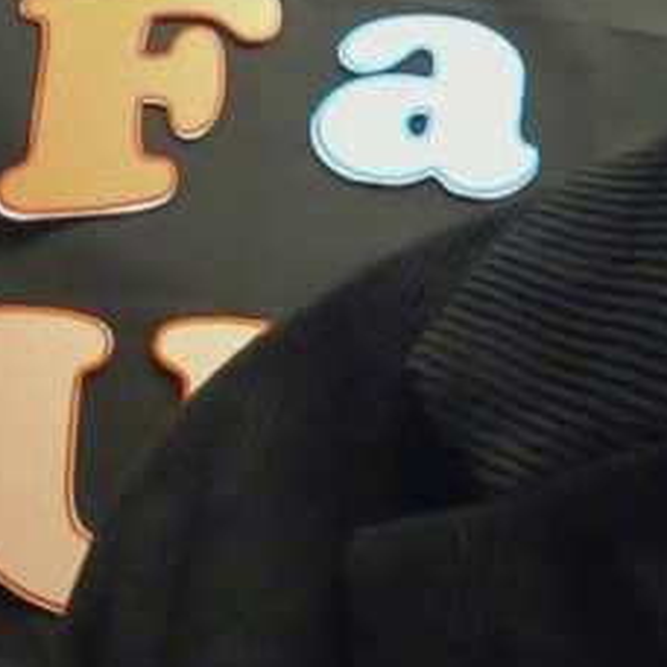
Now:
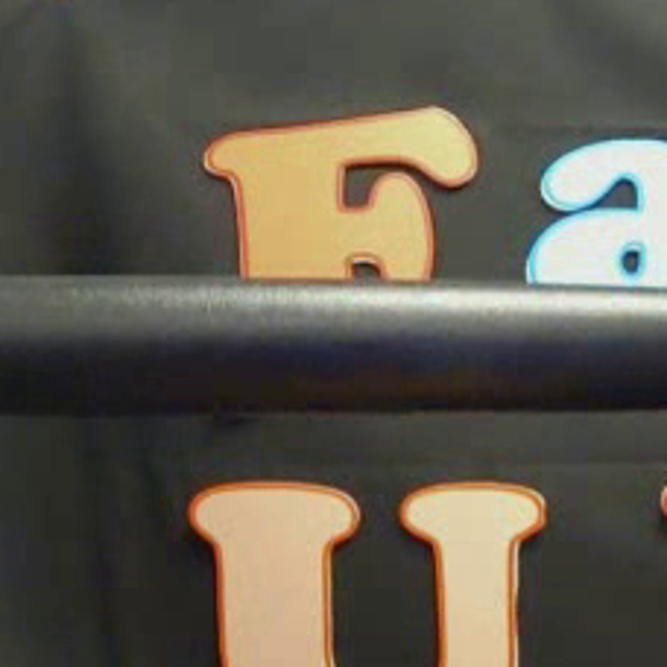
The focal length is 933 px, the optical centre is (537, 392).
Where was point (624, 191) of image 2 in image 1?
[420, 60]
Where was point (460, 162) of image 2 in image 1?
[264, 22]
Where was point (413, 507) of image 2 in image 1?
[167, 338]
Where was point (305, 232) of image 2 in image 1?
[103, 73]
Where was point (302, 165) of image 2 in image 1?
[112, 14]
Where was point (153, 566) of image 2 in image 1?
out of view
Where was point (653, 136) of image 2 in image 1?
[458, 14]
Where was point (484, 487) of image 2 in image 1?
[237, 321]
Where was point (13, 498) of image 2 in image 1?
out of view
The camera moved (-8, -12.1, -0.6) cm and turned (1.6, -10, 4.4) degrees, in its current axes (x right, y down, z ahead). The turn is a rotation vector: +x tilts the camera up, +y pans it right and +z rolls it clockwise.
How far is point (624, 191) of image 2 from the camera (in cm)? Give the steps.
In image 1: (420, 60)
Lens distortion: too large to triangulate
Depth by eye: about 91.5 cm
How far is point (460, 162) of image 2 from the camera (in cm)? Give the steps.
In image 1: (264, 22)
Lens distortion: too large to triangulate
Depth by eye: about 90.6 cm
